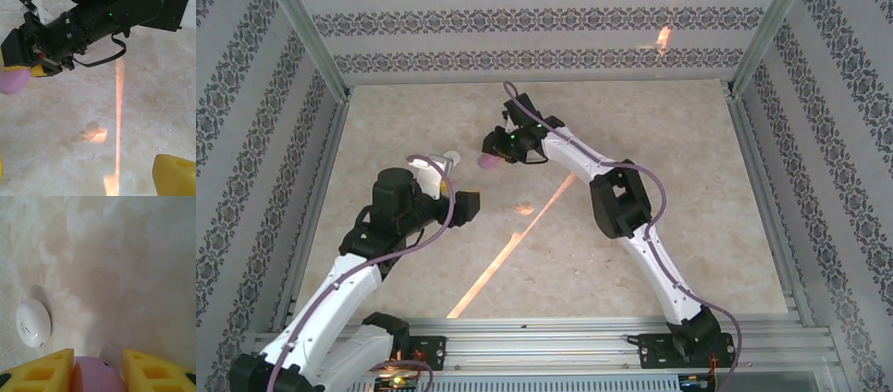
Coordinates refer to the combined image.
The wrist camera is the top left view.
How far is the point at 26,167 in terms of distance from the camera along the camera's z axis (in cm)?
25.7

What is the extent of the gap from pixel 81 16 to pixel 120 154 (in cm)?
21.9

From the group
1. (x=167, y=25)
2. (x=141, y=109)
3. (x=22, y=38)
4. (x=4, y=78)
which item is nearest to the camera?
(x=167, y=25)

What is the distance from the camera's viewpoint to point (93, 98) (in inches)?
14.21

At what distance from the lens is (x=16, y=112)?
11.58 inches

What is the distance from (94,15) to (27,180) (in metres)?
0.236

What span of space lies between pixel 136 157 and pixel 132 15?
22.4 centimetres

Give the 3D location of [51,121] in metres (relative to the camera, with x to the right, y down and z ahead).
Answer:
(-0.077, 0.038, 0.307)

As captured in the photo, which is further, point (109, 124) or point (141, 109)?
point (141, 109)

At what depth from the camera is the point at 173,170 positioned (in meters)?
0.077

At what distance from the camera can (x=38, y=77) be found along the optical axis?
0.345m

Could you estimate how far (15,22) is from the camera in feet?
1.329

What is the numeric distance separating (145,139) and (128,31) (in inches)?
7.67

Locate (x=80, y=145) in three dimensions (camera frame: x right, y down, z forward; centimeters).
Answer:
(-2.9, 7.5, 30.2)

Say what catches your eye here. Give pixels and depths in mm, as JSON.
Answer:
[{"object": "charging case", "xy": [13, 81], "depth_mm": 286}]

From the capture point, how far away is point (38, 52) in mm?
249

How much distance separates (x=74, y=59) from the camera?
1.227 ft

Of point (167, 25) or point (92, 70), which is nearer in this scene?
point (167, 25)
